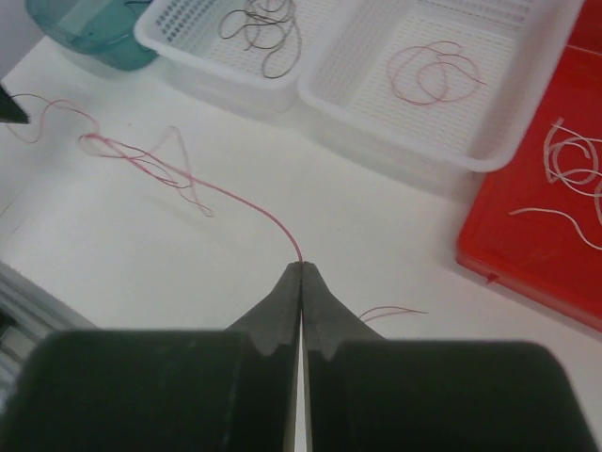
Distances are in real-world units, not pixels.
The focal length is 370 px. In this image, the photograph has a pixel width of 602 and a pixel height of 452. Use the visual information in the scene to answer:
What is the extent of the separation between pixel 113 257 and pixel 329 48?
16.05 inches

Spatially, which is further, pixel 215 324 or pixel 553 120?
pixel 553 120

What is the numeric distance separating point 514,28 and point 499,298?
42.5 centimetres

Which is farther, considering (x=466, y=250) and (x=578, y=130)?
(x=578, y=130)

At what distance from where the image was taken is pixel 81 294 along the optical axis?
0.490 m

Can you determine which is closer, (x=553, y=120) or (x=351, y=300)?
(x=351, y=300)

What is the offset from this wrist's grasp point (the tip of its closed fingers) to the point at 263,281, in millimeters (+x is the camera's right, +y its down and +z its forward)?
(-48, 47, 323)

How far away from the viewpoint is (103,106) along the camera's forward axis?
61.2cm

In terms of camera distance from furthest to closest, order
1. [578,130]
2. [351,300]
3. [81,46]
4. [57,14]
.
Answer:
[57,14] > [81,46] > [578,130] > [351,300]

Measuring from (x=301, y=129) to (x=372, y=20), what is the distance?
195 mm

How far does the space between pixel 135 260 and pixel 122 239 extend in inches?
1.59

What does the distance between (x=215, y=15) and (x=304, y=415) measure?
0.710 m

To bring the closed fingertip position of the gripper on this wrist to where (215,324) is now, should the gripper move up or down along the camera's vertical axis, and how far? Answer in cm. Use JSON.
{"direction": "down", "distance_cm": 9.9}

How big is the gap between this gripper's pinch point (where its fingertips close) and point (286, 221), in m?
0.353

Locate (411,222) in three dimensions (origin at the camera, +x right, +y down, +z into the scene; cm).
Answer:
(14.4, -1.1, 48.4)

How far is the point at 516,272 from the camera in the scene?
370 mm

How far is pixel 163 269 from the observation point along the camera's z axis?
49.1cm

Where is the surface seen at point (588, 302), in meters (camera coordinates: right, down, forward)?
(0.280, 0.070, 0.355)

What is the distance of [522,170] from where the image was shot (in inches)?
19.21

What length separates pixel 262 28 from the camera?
63.5cm

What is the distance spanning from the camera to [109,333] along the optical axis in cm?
3.5

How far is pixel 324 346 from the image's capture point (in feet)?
0.226

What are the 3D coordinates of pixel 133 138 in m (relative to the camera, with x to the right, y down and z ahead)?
(-0.269, -0.146, 0.581)

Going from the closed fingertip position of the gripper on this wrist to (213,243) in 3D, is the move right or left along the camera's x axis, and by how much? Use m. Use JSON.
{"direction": "left", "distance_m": 0.120}

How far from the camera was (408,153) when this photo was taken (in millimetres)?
476

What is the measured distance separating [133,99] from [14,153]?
0.688 ft

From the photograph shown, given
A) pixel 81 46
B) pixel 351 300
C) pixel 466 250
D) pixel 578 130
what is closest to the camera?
pixel 466 250
